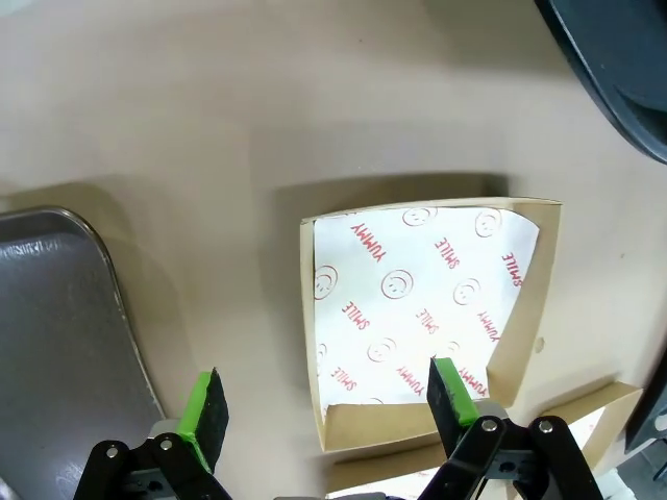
viewer distance to the brown tray at [64, 333]	7.0 inches
viewer distance to pixel [167, 121]	6.0 inches
viewer distance to pixel [18, 376]	7.2 inches
viewer distance to pixel [139, 276]	6.9 inches
viewer distance to pixel [68, 241]	6.3 inches
